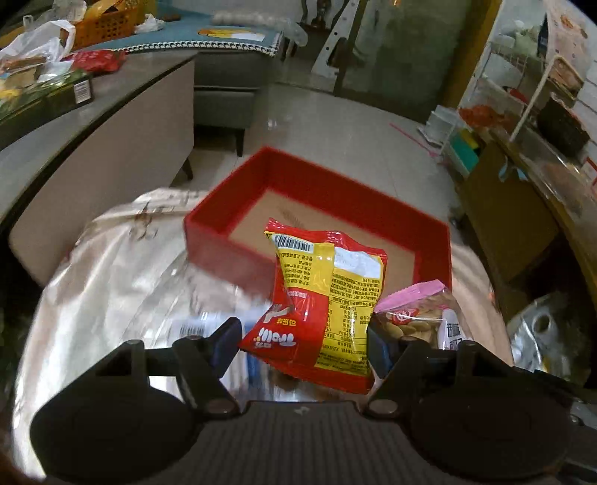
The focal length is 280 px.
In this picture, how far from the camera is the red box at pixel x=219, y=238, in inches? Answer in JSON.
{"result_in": 9.8}
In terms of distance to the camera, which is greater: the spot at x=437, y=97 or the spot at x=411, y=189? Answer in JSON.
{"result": "spot at x=437, y=97"}
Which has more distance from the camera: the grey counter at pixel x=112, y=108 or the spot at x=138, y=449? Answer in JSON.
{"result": "grey counter at pixel x=112, y=108"}
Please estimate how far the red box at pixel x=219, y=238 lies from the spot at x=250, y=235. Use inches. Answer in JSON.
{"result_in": 3.9}
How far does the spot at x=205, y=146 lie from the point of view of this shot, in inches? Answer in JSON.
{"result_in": 35.7}
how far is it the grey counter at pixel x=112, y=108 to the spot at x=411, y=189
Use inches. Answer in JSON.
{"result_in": 40.6}
